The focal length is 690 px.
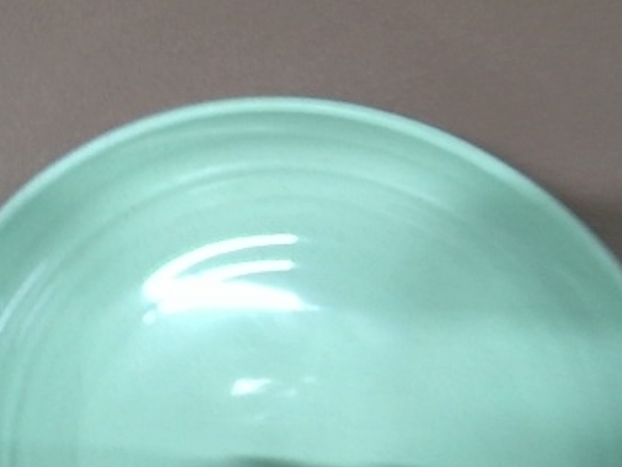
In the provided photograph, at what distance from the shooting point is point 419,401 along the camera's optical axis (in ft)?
0.571

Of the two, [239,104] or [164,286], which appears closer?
[239,104]

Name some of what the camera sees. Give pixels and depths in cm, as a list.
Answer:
- green plate (41, 327): 18.2 cm

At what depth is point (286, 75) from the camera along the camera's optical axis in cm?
18.6

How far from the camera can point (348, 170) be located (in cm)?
16.8

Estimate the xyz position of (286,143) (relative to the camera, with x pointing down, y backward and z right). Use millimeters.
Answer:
(-21, -166, -6)

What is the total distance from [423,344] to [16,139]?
12.7 cm

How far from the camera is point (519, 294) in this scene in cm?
16.5

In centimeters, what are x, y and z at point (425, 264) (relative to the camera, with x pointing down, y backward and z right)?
(0.8, -17.2, 2.8)

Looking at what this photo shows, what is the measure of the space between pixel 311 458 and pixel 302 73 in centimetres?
10.1

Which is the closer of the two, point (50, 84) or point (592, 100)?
point (592, 100)

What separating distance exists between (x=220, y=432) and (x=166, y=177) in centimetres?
6.9

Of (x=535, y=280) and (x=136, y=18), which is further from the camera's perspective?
(x=136, y=18)

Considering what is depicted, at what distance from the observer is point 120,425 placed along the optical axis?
0.610ft

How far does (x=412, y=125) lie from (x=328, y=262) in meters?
0.043

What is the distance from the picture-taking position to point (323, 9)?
0.606ft

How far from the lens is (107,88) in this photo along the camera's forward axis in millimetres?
194

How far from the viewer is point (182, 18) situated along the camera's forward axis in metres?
0.191
